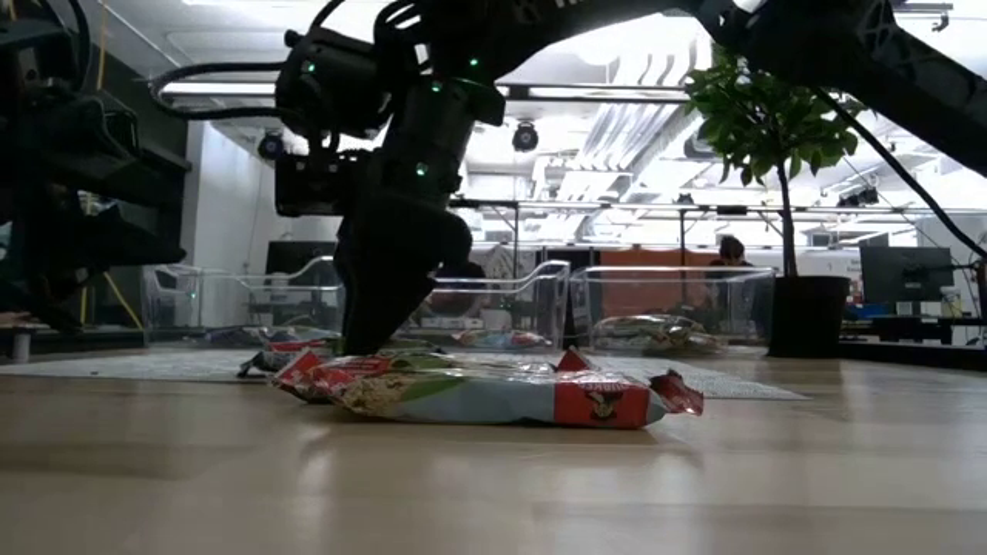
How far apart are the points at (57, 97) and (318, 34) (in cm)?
15.9
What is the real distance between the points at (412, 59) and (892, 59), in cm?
33.8
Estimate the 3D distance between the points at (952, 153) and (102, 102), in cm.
61.8
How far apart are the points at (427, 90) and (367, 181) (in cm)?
7.8
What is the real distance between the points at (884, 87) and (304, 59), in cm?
41.1
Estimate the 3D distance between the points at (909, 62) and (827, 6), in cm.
7.7
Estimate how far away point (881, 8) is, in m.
0.344
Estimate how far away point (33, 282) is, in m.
0.334
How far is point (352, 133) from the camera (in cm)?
35.9
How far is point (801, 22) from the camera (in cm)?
34.7
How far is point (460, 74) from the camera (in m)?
0.375
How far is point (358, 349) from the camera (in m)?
0.313
